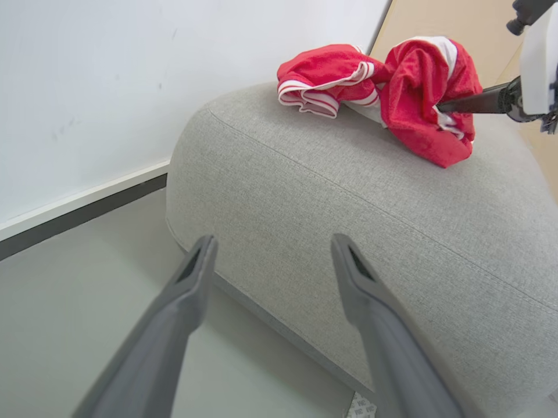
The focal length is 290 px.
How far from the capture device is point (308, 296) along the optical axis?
0.34 meters

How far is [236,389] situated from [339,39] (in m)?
1.22

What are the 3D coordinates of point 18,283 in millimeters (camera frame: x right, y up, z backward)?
(-426, -121, -425)

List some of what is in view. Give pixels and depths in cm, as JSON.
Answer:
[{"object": "big grey seat", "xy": [360, 191], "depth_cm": 31.0}, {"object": "clothing", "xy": [319, 75], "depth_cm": 33.5}]

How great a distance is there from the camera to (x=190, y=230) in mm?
416

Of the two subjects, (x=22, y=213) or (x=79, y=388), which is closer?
(x=79, y=388)

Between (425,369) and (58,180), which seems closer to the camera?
(425,369)

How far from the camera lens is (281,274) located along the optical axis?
353 millimetres

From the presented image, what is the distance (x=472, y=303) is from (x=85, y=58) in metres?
0.60

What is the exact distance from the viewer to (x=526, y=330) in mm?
259

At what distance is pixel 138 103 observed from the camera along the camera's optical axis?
0.54 m

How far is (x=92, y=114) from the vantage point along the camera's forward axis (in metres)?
0.47

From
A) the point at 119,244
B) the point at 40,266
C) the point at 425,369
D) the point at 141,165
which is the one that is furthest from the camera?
the point at 141,165

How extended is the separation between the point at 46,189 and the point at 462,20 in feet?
4.65

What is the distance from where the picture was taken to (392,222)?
29.5cm

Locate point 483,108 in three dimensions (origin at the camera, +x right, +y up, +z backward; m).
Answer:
(0.211, 0.104, -0.298)

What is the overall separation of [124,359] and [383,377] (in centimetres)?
5.9

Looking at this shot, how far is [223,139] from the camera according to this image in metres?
0.35
